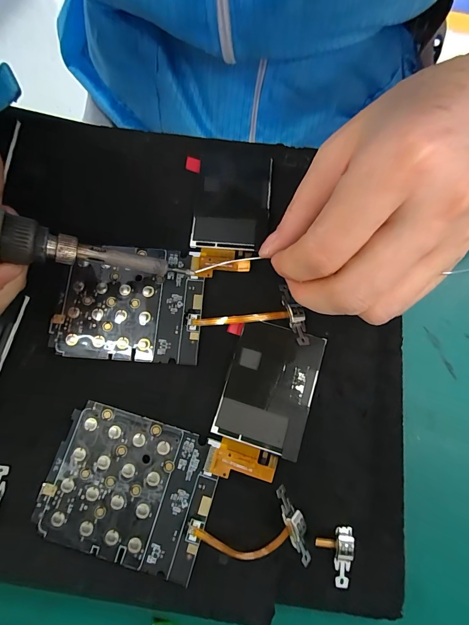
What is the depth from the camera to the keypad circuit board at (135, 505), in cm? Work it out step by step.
Edges: (51, 464), (208, 516)
Physical size across the line of sight ≈ 7.6 cm
Size in pixels = √((208 − 51)² + (516 − 464)²) = 165 px
Focal length ≈ 340 px
Depth = focal length × physical size ÷ size in pixels = 340 × 7.6 ÷ 165 = 15.7 cm
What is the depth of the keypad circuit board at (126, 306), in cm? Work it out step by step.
Edges: (48, 331), (200, 331)
Physical size across the line of sight ≈ 7.9 cm
Size in pixels = 200 − 48 = 152 px
Depth = focal length × physical size ÷ size in pixels = 340 × 7.9 ÷ 152 = 17.7 cm
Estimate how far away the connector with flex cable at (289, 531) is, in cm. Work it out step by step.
Edges: (191, 528), (306, 528)
Physical size across the line of sight ≈ 5.2 cm
Size in pixels = 306 − 191 = 115 px
Depth = focal length × physical size ÷ size in pixels = 340 × 5.2 ÷ 115 = 15.4 cm
